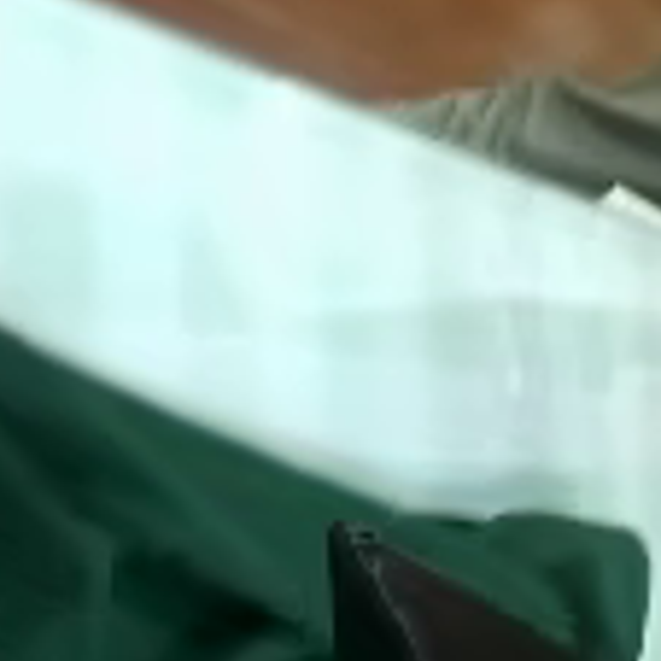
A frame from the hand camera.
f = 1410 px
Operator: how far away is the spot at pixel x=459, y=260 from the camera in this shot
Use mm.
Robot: 594 mm
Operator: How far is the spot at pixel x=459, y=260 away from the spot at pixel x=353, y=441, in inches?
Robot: 4.7 in
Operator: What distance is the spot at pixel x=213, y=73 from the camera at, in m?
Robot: 0.465 m
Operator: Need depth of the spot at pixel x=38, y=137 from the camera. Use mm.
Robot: 390 mm
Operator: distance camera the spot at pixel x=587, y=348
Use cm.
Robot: 68.7 cm
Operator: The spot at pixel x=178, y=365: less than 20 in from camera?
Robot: yes
